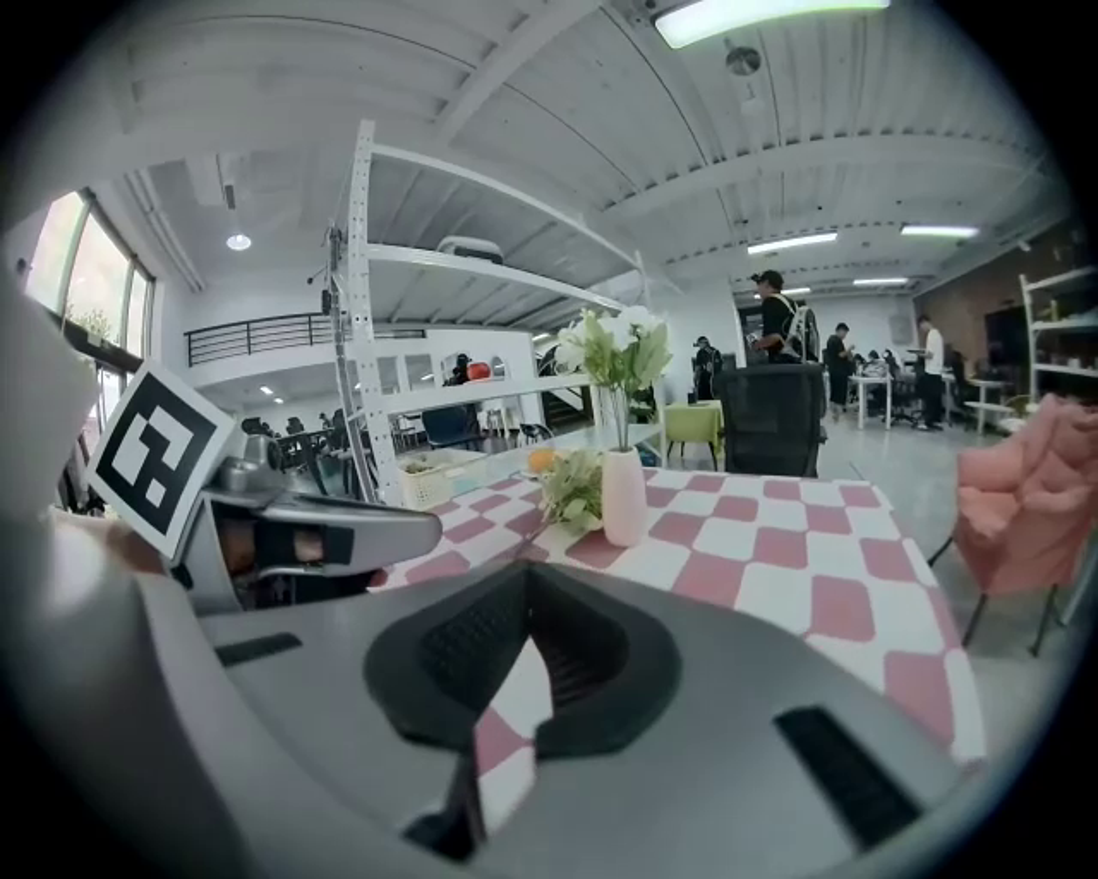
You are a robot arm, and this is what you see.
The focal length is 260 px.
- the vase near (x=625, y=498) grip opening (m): 0.054
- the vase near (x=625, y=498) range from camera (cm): 30.0
